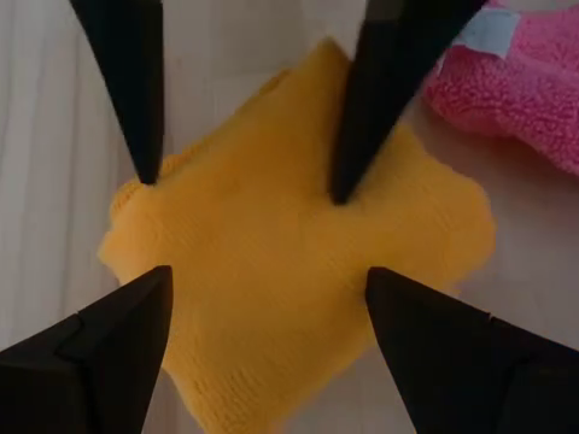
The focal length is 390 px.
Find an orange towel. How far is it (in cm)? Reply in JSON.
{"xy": [270, 252], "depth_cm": 11.4}
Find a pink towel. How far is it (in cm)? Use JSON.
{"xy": [542, 97], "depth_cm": 12.8}
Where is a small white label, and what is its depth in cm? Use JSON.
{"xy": [485, 36], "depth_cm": 13.8}
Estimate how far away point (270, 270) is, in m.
0.11
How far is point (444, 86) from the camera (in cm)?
14.7
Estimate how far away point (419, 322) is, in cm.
8.1
